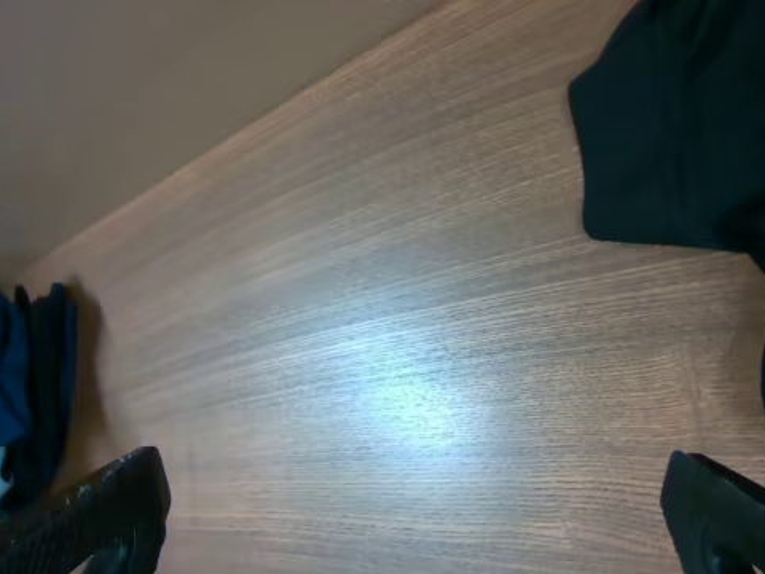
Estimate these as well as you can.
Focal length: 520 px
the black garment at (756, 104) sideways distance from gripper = right 14.9 centimetres
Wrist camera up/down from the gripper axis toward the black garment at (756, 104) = up
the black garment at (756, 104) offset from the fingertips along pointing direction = 17.6 centimetres
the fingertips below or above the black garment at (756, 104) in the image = below
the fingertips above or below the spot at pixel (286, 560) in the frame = above
